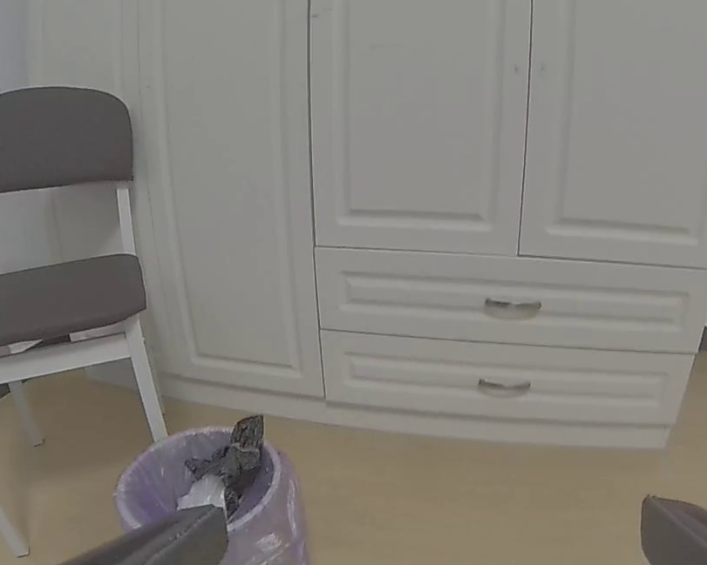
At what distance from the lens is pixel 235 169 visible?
0.912 metres

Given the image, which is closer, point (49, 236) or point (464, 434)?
point (464, 434)

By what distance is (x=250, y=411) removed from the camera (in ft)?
3.717

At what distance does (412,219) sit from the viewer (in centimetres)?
84.1

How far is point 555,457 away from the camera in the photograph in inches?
35.38

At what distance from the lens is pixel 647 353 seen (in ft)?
2.571

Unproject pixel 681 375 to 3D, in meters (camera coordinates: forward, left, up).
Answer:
(0.775, -0.672, -0.196)

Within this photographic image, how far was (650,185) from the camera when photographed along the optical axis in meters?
0.690

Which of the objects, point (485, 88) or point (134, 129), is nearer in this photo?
point (485, 88)

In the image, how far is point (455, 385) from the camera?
0.932m

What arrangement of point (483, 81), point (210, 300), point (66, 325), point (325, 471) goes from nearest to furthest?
point (66, 325) → point (483, 81) → point (325, 471) → point (210, 300)

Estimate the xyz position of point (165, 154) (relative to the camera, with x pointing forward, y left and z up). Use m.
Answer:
(0.948, 0.415, 0.275)

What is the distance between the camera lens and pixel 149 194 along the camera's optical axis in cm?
99.2

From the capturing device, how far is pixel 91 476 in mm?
900

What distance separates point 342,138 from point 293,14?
0.255 metres

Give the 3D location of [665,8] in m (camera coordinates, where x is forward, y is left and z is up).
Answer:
(0.584, -0.516, 0.477)

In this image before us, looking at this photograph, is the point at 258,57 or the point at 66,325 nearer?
the point at 66,325

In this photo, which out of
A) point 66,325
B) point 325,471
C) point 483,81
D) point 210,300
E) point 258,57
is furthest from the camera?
point 210,300

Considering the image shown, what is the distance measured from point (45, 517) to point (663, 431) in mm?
1330

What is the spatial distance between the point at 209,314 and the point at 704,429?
125.7 cm

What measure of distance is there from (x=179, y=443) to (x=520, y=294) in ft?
2.139

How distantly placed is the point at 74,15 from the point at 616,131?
3.948 feet

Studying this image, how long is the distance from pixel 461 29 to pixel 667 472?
996mm
